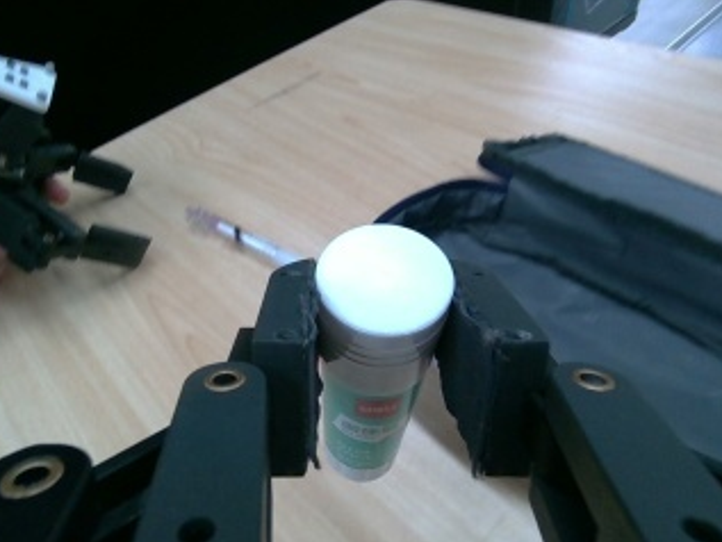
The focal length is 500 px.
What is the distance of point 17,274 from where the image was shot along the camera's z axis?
34.3 centimetres

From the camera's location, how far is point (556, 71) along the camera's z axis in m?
0.45

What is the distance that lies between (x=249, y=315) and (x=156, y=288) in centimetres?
7.3

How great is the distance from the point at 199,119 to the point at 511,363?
46.0cm

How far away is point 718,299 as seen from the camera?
0.24m

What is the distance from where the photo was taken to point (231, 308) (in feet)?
0.98

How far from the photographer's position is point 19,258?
0.28m

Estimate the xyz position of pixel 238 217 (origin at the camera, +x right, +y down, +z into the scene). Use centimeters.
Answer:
(-9.0, -3.9, 35.7)

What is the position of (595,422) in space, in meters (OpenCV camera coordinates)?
(0.029, 0.019, 0.063)

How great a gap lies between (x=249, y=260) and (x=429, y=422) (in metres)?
0.16

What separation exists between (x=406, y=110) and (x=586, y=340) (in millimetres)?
264

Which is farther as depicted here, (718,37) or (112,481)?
(718,37)

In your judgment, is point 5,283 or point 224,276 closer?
point 224,276

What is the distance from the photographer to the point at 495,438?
79 millimetres

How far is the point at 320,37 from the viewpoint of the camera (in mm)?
566

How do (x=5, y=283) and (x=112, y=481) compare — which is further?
(x=5, y=283)

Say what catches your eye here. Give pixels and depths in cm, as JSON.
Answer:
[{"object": "open dark grey pencil case", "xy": [641, 281], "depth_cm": 25.8}, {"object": "small glue stick", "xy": [376, 349], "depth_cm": 8.9}]

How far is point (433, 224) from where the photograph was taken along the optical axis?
11.93 inches
